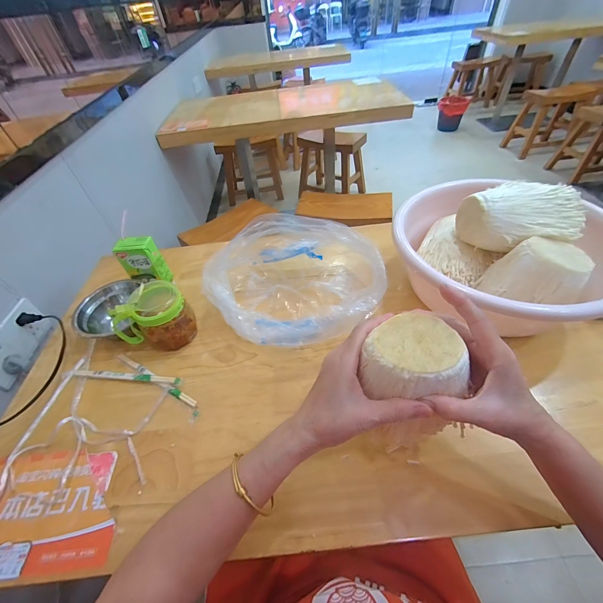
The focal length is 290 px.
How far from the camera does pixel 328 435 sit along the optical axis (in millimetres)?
268

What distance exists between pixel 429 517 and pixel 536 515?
11.3cm

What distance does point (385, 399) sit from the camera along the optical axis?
26.9 cm

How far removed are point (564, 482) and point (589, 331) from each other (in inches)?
13.11

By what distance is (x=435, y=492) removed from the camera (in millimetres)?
351

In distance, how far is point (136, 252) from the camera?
0.56 metres

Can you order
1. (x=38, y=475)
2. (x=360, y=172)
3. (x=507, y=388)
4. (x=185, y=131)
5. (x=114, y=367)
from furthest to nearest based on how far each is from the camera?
(x=360, y=172), (x=185, y=131), (x=114, y=367), (x=38, y=475), (x=507, y=388)

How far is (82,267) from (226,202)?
5.588ft

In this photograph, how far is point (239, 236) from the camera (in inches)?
20.32

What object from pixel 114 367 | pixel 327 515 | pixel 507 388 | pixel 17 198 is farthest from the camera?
pixel 17 198

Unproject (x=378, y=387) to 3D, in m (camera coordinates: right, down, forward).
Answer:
(0.071, 0.080, 0.272)

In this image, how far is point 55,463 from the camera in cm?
39.5

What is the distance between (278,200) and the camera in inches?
90.87

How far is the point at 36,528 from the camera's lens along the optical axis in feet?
1.13

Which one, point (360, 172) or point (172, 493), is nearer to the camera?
point (172, 493)

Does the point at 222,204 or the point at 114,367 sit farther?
the point at 222,204

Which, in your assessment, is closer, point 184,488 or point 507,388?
point 507,388

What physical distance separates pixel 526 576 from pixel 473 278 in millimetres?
886

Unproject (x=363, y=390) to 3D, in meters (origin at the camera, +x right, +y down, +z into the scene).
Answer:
(0.061, 0.086, 0.284)

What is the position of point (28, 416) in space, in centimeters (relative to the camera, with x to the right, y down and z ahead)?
(-40.6, 17.1, 43.4)

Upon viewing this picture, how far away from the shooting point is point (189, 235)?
53.03 inches

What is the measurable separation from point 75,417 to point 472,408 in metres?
0.51

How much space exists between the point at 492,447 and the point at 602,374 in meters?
0.23
